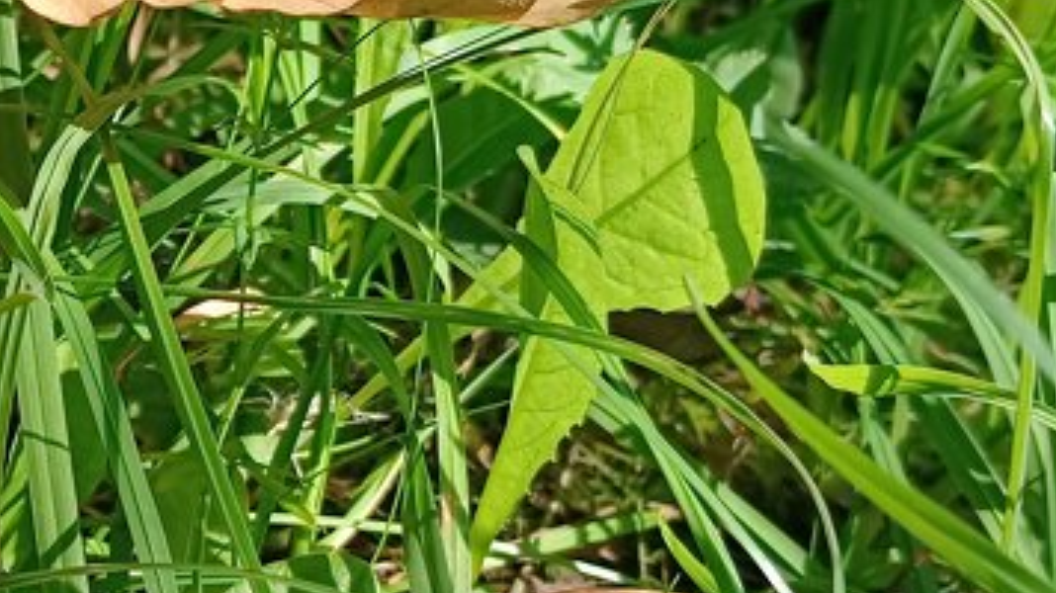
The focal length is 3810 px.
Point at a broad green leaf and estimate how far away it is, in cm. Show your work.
Position in the image: (621, 244)
Edges: (476, 544), (704, 81)
Size in pixels = sqrt((704 - 476)^2 + (544 - 81)^2) = 516 px
True size: about 4.9 cm
Distance = focal length * true size / size in pixels = 3810 * 4.9 / 516 = 36.2 cm
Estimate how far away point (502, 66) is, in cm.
39.9
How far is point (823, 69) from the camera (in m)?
0.424
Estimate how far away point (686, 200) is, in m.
0.360
